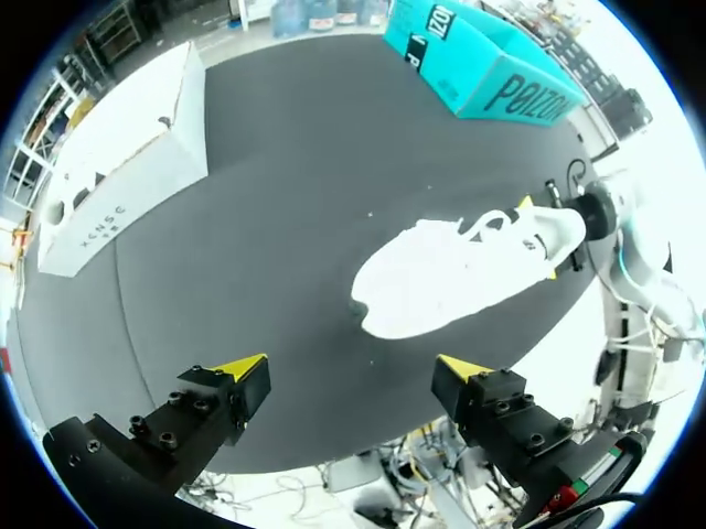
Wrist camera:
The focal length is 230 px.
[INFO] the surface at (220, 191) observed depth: 9 inches
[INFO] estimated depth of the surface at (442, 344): 10 inches
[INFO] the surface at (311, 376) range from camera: 9 inches
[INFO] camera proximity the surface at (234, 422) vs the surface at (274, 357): the surface at (234, 422)
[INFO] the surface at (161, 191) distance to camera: 8 inches
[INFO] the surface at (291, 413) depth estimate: 9 inches
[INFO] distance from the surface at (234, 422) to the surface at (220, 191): 10 inches
